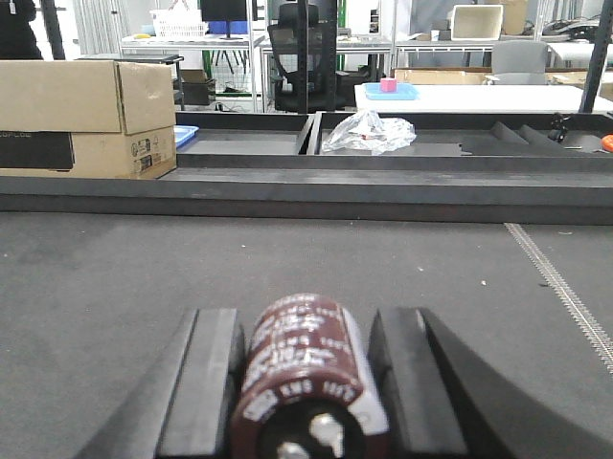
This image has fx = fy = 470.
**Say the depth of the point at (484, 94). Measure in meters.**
Maybe 1.941m.

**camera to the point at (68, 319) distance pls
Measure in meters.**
Roughly 0.639m.

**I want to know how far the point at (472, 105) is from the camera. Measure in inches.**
Around 70.1in.

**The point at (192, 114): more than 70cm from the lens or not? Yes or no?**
Yes

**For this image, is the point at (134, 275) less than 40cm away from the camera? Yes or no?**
No

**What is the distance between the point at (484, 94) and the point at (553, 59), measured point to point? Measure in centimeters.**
That's roughly 105.3cm.

